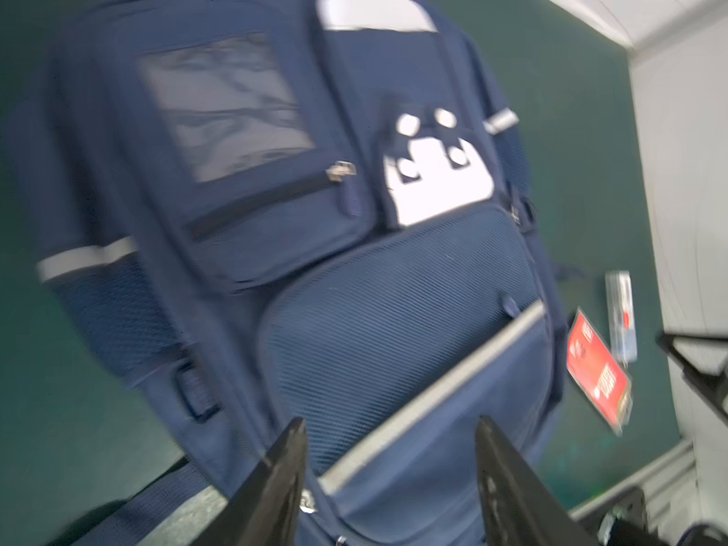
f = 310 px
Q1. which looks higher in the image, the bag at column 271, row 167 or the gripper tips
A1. The bag at column 271, row 167

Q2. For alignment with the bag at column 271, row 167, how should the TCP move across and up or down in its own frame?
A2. Left: 7.1 cm and up: 5.3 cm

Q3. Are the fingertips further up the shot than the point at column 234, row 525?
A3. Yes

